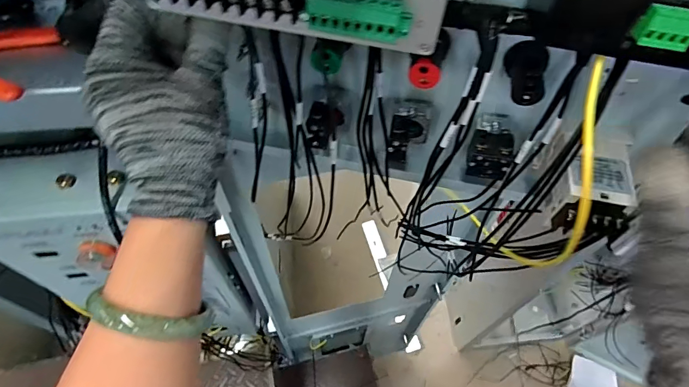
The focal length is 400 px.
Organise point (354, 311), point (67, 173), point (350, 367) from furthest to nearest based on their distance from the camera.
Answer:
point (350, 367) > point (354, 311) > point (67, 173)

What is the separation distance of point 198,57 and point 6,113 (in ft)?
1.52

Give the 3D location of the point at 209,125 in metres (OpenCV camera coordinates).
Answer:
(-0.077, -0.039, 0.233)

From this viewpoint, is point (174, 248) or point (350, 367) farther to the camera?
point (350, 367)

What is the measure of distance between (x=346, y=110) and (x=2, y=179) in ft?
1.54

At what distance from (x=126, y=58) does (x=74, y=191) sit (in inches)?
15.30

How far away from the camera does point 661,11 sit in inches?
6.81

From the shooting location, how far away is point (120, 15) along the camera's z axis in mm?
217

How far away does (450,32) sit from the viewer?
26.7 cm

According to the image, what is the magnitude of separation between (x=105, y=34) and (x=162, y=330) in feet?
0.54

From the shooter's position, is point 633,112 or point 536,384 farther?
point 536,384

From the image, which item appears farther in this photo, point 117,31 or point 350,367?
point 350,367

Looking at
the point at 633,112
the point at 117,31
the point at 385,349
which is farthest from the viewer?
the point at 385,349

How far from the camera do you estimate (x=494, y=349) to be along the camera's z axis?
1749mm

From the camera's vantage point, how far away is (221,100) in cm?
24.2

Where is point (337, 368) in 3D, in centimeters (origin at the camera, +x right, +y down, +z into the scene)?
(-1.9, 53.9, 124.5)

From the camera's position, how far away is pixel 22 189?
0.52 meters

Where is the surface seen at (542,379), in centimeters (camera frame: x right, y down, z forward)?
(80.9, 76.1, 162.4)

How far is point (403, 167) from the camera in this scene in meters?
0.38

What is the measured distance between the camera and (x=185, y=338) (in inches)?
9.56

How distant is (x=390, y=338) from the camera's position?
155.5 cm

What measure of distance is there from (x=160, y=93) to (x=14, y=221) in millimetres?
430

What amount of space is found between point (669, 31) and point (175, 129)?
246mm
